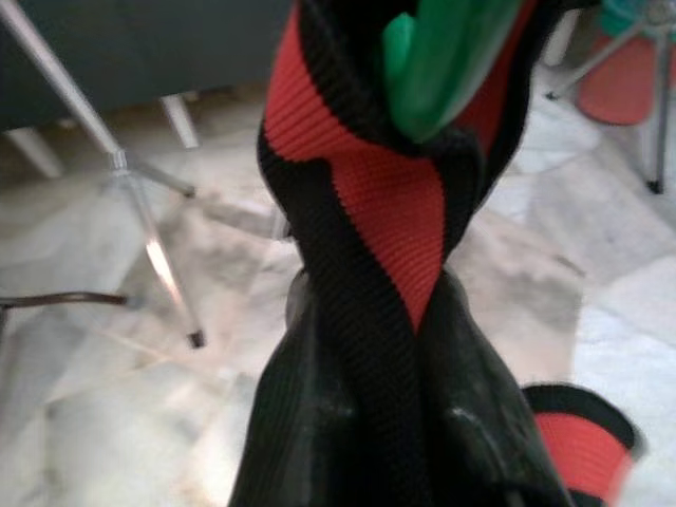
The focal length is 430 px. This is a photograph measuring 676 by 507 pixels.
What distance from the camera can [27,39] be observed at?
53.2 centimetres

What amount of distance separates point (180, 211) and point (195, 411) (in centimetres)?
51.1

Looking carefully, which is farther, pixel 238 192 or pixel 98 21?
pixel 238 192

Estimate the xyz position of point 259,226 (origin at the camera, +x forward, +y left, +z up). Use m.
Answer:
(1.011, 0.192, 0.061)

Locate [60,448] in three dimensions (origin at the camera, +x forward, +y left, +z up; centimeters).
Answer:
(75.9, 49.7, -34.8)

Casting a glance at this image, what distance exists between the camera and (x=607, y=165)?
1014 millimetres

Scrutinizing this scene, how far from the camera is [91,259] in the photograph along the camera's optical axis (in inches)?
39.17

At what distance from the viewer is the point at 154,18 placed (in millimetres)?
836

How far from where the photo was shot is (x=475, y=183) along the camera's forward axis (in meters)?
0.061

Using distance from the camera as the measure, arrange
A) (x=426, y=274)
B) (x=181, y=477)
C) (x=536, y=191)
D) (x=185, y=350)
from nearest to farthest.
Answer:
(x=426, y=274), (x=181, y=477), (x=185, y=350), (x=536, y=191)

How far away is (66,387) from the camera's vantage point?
2.669 feet

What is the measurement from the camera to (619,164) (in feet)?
3.320

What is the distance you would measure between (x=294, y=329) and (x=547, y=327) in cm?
83.9

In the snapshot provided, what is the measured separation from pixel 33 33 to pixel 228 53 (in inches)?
17.66

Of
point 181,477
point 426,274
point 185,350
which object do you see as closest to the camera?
point 426,274

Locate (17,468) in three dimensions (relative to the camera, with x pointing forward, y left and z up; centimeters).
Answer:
(75.2, 56.7, -37.8)

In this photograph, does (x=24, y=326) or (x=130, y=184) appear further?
(x=24, y=326)

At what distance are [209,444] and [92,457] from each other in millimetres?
212

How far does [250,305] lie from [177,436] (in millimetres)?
269

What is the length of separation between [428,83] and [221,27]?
96.8 centimetres

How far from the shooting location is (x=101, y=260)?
0.990 m

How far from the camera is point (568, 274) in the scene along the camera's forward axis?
855mm
